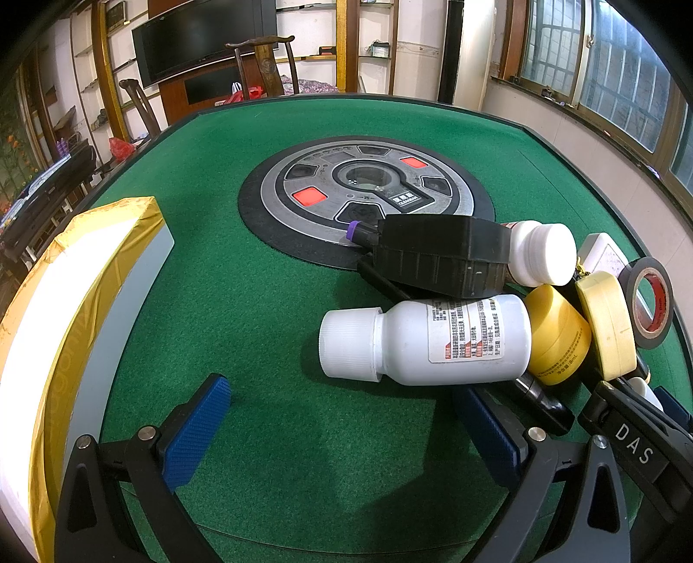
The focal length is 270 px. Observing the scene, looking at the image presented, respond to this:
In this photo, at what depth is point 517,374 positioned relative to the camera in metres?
0.079

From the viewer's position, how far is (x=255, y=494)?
0.278ft

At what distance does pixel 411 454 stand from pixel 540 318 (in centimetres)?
8.0

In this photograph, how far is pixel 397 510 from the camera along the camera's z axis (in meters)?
0.082

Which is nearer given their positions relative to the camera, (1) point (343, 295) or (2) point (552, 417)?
(2) point (552, 417)

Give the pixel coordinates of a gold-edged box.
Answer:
[74, 303]

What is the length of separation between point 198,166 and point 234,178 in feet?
0.272

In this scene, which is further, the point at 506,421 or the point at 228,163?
the point at 228,163

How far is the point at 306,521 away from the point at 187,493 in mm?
55

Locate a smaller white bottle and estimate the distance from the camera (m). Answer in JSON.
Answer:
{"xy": [539, 253], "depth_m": 0.097}

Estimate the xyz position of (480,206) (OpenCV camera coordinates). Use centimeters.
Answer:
(12.3, -8.3, 20.5)

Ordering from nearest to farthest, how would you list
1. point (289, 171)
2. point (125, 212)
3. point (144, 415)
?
point (144, 415) → point (125, 212) → point (289, 171)

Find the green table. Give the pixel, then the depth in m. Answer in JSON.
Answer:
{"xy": [269, 303], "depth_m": 0.142}

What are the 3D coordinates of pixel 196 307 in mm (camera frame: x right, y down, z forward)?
(-85, 4, 140)

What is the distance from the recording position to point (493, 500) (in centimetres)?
7.9

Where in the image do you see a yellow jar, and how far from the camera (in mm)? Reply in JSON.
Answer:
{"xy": [559, 336], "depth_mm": 84}

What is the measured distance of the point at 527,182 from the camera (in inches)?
9.95

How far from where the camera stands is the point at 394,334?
89 mm

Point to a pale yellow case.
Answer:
[609, 325]

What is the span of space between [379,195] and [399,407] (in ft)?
0.535

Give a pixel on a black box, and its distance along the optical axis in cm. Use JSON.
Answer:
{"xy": [438, 256], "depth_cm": 8.6}

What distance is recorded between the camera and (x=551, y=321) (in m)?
0.087

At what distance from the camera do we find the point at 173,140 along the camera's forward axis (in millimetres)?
354
